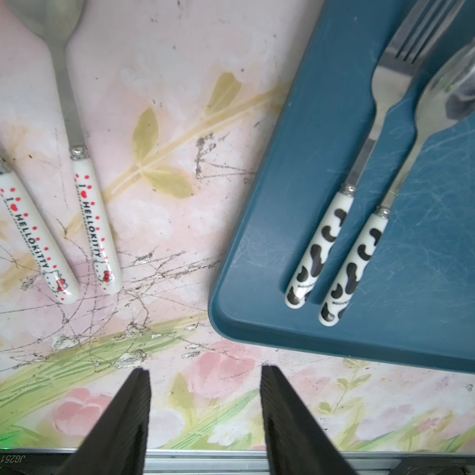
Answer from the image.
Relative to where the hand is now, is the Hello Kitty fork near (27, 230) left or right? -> left
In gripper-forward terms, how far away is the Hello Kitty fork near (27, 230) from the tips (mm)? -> 67
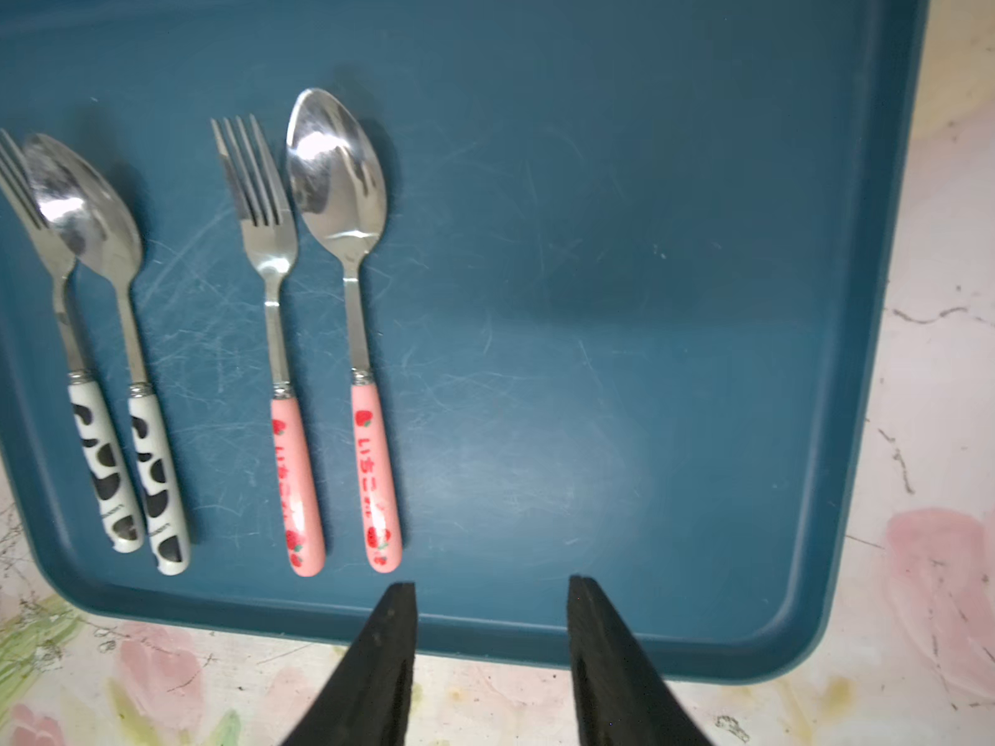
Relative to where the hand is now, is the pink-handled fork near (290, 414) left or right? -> left
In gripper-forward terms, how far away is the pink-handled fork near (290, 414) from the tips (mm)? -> 91
